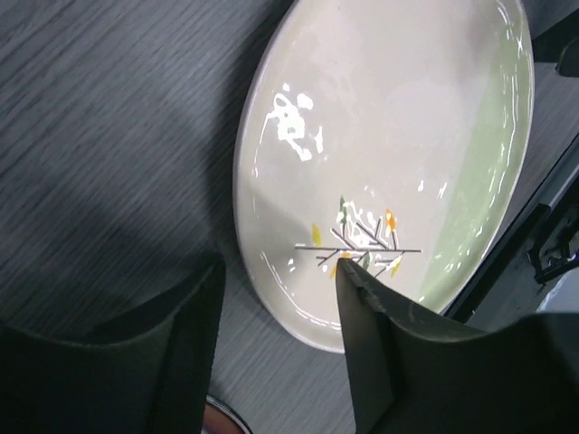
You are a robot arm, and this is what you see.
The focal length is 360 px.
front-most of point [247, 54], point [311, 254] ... point [247, 54]
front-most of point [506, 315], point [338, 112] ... point [338, 112]
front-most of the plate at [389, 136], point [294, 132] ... point [294, 132]
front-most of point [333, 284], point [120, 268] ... point [120, 268]
